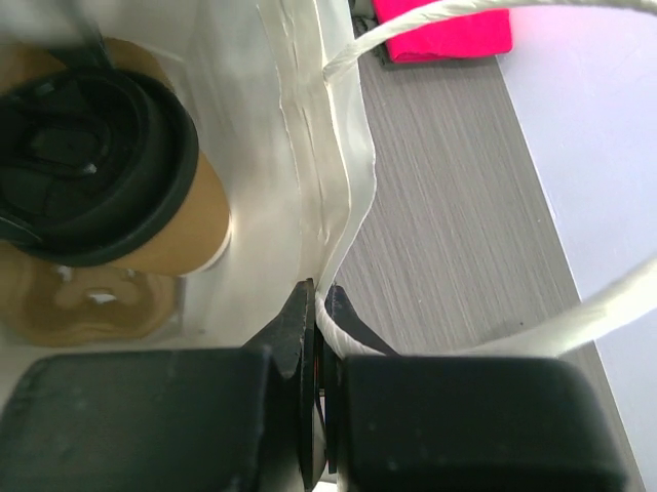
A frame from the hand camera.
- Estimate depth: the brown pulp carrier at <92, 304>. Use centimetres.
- 32.4 centimetres
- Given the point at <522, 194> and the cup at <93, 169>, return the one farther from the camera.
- The point at <522, 194>
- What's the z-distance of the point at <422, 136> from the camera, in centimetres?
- 51.6 centimetres
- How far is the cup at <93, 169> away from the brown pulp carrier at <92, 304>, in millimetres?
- 223 millimetres
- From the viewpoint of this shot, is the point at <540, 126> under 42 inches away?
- Yes
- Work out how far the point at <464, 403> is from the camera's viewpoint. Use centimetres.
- 3.2 centimetres
